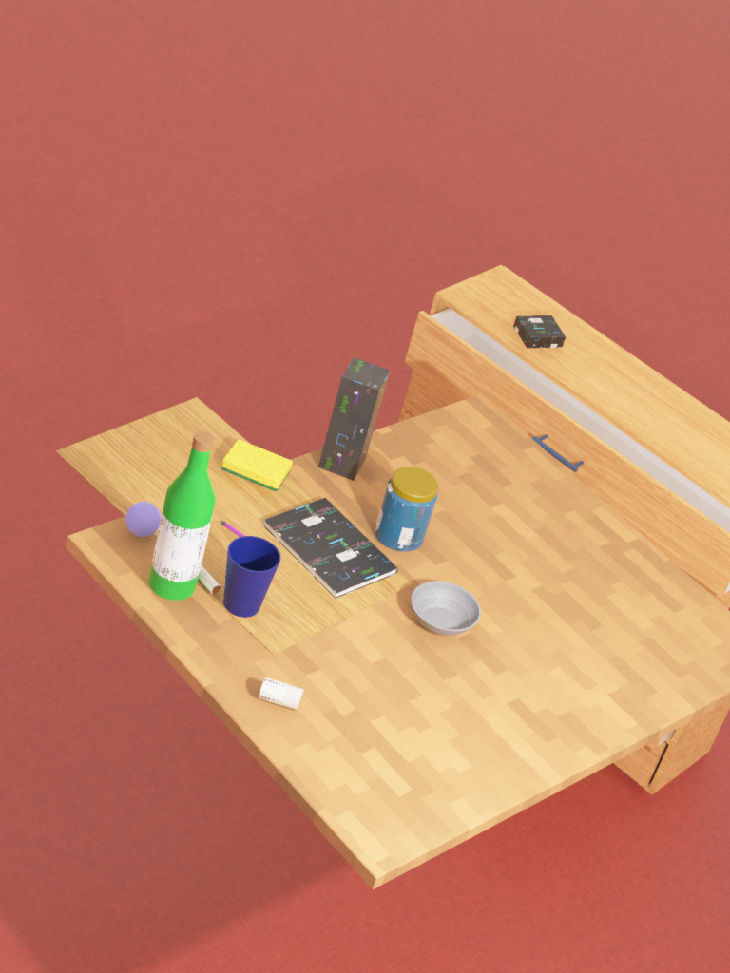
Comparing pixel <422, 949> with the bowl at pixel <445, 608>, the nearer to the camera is the bowl at pixel <445, 608>.
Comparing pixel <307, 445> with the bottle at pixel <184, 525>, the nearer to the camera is the bottle at pixel <184, 525>.
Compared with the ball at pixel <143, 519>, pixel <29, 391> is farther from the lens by 1.65 m.
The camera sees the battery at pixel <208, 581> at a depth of 3.13 m.
